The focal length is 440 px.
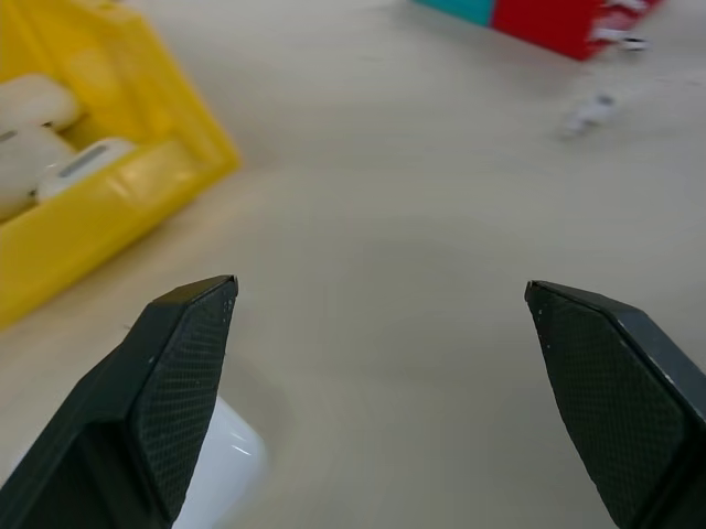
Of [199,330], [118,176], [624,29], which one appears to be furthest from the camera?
[624,29]

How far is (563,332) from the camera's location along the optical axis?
0.09 metres

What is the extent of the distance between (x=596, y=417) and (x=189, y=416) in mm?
69

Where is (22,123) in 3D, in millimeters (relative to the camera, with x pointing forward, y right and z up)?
(239, -182, 79)

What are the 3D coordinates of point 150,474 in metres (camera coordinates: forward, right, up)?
(0.061, -0.028, -0.029)

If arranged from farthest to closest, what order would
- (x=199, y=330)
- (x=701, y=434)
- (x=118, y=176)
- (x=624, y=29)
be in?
(x=624, y=29) > (x=118, y=176) > (x=199, y=330) > (x=701, y=434)

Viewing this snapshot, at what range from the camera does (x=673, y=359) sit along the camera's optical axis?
0.208 ft

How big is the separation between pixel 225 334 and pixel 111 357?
0.110 ft

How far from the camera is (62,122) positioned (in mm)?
251

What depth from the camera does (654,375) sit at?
2.43 inches

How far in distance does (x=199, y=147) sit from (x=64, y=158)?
0.273 ft

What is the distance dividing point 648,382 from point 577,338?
19 mm

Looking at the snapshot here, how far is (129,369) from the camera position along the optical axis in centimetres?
6.1

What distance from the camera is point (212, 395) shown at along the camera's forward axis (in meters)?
0.09

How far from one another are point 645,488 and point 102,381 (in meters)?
0.08

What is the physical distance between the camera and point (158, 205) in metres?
0.19

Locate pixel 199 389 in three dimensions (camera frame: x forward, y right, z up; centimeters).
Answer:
(7.7, -2.7, -2.2)

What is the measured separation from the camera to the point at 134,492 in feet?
0.20

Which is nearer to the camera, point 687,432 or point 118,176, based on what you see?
point 687,432

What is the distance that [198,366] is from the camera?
77 mm

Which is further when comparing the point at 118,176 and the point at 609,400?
the point at 118,176
